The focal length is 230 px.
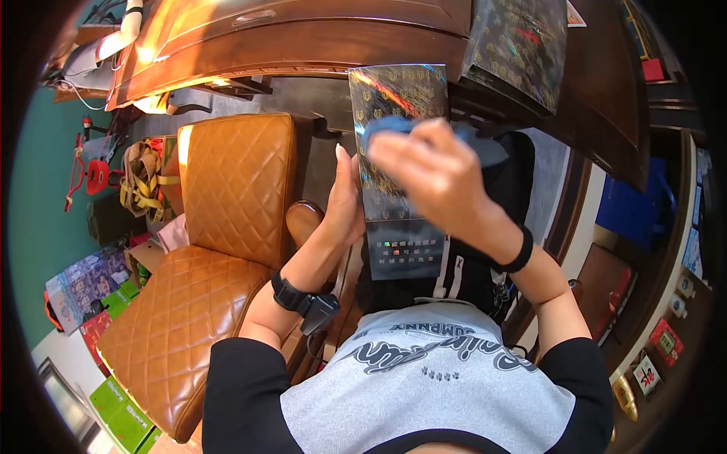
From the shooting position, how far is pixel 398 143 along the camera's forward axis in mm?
198

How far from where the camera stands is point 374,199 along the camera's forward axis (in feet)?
1.290

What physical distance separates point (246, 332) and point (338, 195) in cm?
21.7

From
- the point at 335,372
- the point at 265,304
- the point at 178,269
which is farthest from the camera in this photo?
the point at 178,269

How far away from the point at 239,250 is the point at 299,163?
1.063 ft

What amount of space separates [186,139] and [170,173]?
2.264 feet

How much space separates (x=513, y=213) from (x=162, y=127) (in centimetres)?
198.8

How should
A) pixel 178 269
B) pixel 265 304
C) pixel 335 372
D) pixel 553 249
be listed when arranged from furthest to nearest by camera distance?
pixel 553 249 > pixel 178 269 > pixel 265 304 > pixel 335 372

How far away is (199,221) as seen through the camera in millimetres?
635

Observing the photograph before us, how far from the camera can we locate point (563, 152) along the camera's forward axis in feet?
2.493

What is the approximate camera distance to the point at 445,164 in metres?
0.182

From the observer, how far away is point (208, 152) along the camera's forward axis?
55.6cm

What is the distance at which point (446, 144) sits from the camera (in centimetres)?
18.3

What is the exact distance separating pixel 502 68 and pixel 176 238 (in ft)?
3.701

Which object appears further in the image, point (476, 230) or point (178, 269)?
point (178, 269)

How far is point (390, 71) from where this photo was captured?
7.73 inches

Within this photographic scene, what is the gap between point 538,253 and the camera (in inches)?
8.87

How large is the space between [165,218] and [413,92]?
1404mm

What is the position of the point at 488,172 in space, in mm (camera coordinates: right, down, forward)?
(282, -123, 457)

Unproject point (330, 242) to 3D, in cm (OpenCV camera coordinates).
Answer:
(-4.1, 1.9, 29.1)

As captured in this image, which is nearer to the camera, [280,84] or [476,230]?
[476,230]

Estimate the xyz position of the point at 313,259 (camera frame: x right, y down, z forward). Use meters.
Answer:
(-0.064, 0.042, 0.297)
